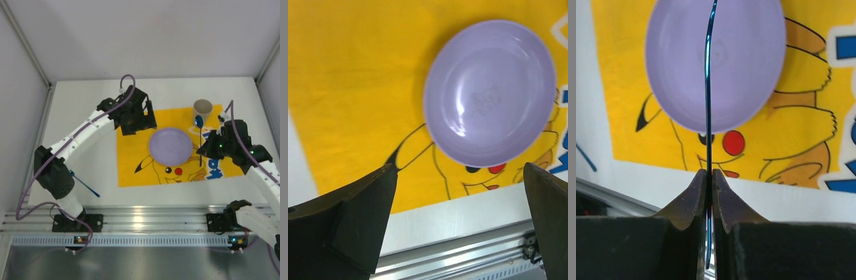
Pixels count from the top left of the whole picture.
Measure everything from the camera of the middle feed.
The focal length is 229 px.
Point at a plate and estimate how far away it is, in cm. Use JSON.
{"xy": [490, 94], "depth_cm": 32.8}
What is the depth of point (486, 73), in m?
0.314
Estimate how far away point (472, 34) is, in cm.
27.4
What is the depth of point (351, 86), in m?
0.265
